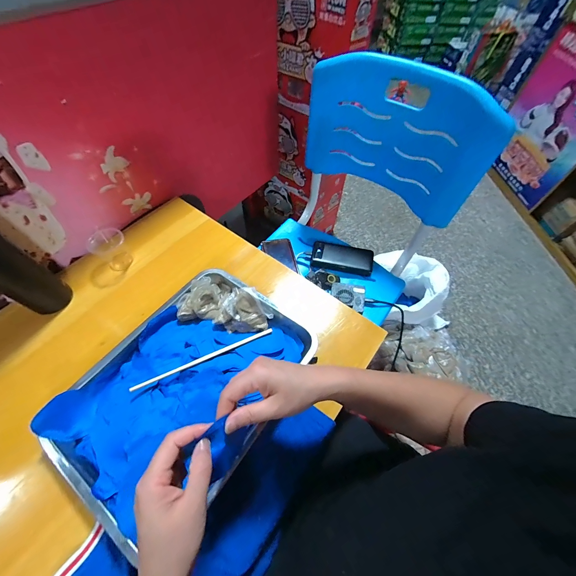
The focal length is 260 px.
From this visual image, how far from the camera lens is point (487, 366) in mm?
1142

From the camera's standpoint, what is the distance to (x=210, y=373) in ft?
1.351

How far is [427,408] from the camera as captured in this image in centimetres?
33.2

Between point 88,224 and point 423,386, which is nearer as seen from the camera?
point 423,386

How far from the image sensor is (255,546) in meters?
0.355

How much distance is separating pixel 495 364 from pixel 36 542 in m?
1.494

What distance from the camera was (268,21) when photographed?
74.7 cm

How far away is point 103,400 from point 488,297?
1611 millimetres

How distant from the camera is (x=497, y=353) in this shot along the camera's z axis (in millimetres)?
1204

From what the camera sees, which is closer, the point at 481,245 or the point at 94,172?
the point at 94,172

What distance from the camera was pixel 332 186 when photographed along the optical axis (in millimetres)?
1109

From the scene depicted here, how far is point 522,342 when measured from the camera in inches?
50.40

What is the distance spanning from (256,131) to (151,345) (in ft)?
2.518

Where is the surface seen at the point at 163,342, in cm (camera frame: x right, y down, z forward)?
(-21.3, 9.4, 45.2)

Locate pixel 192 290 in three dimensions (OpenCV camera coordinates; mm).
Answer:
(-174, 5, 480)

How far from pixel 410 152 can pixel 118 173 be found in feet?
2.064

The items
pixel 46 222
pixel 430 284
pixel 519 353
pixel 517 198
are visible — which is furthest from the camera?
pixel 517 198

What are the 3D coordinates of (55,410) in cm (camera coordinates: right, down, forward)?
(-33.1, 17.4, 37.6)

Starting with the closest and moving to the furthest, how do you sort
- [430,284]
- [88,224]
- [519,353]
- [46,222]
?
[46,222] < [88,224] < [430,284] < [519,353]

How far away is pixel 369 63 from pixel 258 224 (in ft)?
3.479

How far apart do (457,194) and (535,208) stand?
212.7 centimetres

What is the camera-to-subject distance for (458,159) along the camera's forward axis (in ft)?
1.667

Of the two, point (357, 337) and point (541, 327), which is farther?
point (541, 327)
